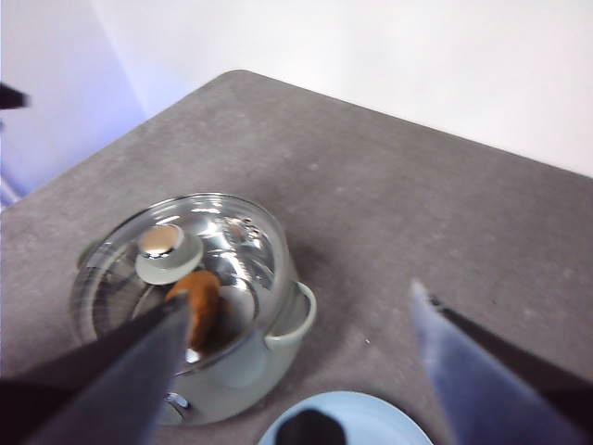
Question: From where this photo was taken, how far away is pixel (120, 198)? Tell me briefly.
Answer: Looks like 764 millimeters.

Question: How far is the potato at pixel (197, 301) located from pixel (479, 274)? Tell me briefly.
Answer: Somewhere around 366 millimeters.

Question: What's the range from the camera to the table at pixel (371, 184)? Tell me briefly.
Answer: Depth: 707 millimeters.

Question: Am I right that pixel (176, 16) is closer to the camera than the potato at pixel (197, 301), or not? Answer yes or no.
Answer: No.

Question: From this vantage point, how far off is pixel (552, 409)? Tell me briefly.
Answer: 72 millimeters.

